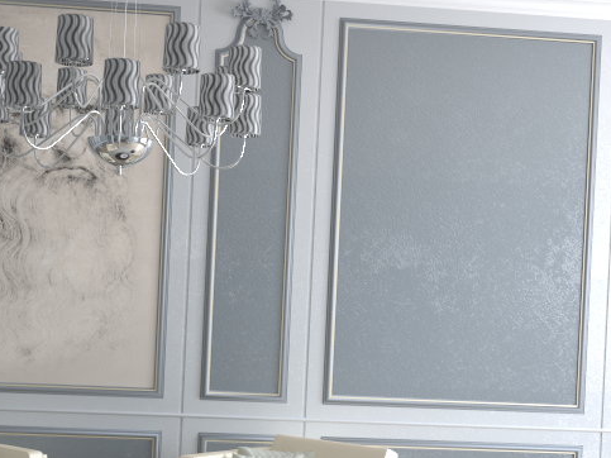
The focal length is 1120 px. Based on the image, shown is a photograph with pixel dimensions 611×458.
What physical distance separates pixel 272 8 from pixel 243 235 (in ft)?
3.57

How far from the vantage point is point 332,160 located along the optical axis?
5.42 meters

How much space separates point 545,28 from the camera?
5643 millimetres

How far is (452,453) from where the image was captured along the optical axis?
214 inches

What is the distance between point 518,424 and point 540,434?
0.13m

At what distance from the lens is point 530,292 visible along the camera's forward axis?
5.55 m

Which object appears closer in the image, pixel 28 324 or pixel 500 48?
pixel 28 324

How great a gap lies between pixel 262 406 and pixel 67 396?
0.92 m

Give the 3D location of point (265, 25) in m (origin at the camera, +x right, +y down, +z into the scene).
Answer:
(-0.20, -0.96, 5.40)

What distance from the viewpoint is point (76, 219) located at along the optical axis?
5192 mm

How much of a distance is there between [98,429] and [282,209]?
1.36 meters

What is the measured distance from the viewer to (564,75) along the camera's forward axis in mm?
5648

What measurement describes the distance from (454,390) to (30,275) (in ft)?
6.89

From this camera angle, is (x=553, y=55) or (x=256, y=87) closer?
(x=256, y=87)

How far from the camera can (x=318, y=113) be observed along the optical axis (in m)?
5.43

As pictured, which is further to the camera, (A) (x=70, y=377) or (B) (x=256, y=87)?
(A) (x=70, y=377)

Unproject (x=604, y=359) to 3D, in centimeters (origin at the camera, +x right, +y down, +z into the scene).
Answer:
(145, 64, 560)

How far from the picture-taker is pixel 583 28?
5678 mm

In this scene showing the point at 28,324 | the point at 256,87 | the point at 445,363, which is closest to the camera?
the point at 256,87

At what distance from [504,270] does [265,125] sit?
4.44 feet

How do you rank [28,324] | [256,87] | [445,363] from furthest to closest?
[445,363] → [28,324] → [256,87]

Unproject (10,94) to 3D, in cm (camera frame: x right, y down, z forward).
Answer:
(-92, -42, 349)

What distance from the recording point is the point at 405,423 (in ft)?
17.7
